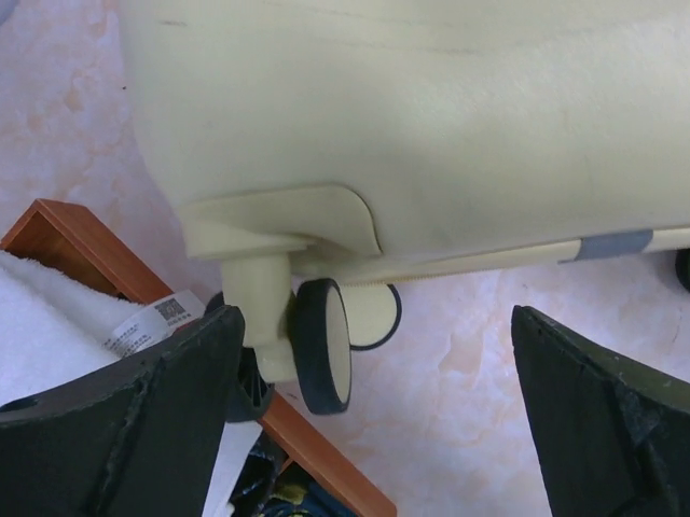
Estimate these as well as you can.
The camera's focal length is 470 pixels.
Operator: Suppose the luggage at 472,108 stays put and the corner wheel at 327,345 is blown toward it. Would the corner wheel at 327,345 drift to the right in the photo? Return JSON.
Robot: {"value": "yes"}
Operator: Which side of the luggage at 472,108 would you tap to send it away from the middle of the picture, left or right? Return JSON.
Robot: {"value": "left"}
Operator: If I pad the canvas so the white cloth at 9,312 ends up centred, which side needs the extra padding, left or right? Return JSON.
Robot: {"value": "left"}
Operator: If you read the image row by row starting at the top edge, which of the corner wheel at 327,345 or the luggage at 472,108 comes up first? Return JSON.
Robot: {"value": "the luggage"}
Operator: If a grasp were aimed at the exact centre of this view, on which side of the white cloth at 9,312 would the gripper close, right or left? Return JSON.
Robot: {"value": "right"}
